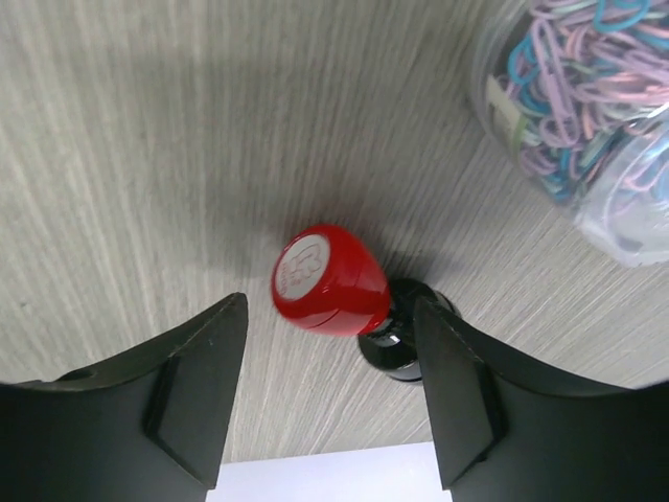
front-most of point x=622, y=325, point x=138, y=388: Point x=138, y=388.
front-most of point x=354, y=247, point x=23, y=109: Point x=23, y=109.
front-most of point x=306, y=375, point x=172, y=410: Point x=172, y=410.
